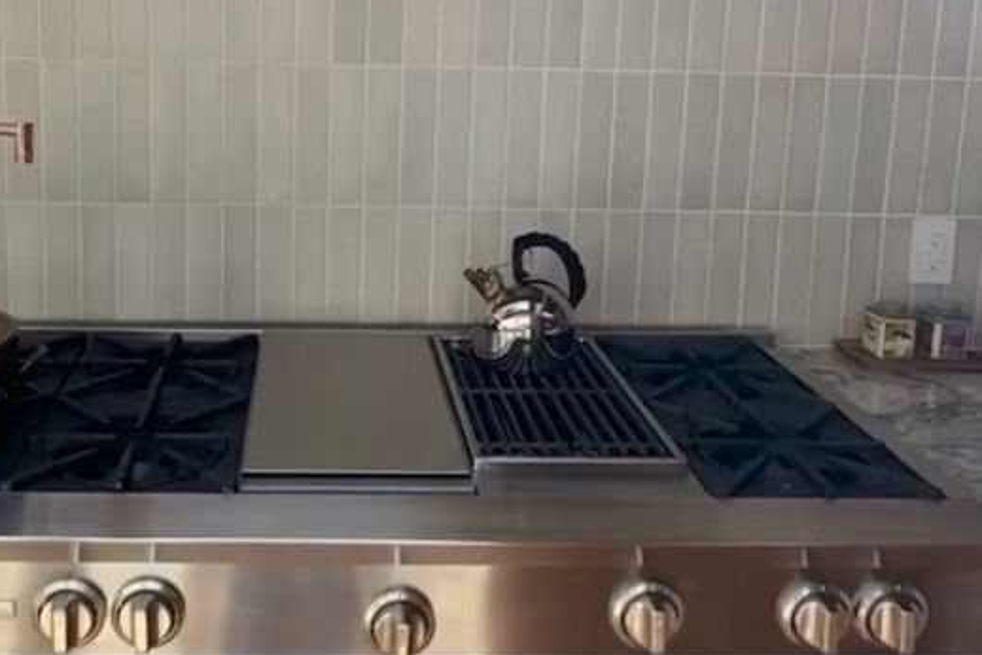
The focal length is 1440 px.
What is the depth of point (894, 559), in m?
1.64
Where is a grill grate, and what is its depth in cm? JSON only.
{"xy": [553, 409], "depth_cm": 194.6}
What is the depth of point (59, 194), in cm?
223.5
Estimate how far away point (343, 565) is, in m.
1.61
